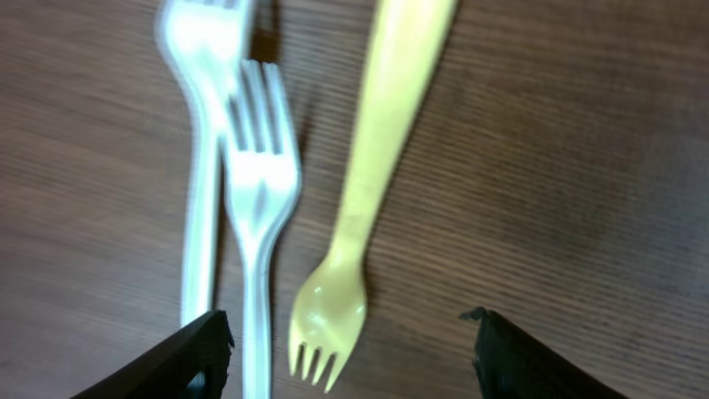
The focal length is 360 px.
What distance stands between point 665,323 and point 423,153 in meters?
0.107

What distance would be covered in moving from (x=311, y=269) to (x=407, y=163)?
2.15 inches

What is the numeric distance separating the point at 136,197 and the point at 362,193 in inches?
3.58

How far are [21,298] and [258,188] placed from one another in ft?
0.417

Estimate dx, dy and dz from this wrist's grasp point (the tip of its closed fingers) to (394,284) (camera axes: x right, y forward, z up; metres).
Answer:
(0.016, 0.041, 0.002)

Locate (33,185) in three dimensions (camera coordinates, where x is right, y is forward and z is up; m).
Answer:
(-0.133, 0.147, 0.006)

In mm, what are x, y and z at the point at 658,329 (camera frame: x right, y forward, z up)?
(110, 130, -47)

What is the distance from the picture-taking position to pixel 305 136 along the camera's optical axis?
130mm

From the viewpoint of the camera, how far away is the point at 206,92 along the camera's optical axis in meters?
0.122

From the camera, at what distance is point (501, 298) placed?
0.438ft

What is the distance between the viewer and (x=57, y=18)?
131mm

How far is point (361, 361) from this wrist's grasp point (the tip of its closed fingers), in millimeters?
60

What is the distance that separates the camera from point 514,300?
0.437 feet

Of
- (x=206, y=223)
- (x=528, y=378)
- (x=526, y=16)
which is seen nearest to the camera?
(x=528, y=378)

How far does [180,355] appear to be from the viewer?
70mm

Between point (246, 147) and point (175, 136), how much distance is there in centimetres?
3.2

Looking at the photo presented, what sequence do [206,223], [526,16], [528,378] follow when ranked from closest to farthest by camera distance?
1. [528,378]
2. [526,16]
3. [206,223]

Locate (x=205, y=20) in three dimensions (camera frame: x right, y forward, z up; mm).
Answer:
(-47, 111, 56)

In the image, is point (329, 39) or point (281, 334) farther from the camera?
point (281, 334)

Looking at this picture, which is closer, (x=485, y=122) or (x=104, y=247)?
(x=485, y=122)

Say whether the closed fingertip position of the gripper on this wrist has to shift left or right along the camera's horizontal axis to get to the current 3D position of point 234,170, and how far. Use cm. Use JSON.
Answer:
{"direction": "left", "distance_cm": 4.3}

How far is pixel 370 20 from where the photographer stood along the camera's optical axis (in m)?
0.120

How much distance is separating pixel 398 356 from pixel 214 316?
0.083 m

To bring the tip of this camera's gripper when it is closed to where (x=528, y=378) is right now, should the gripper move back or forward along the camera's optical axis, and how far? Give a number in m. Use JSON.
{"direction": "back", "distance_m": 0.028}

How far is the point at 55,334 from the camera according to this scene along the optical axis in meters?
0.161

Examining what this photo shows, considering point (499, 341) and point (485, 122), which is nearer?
point (499, 341)

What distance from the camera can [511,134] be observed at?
0.396 ft
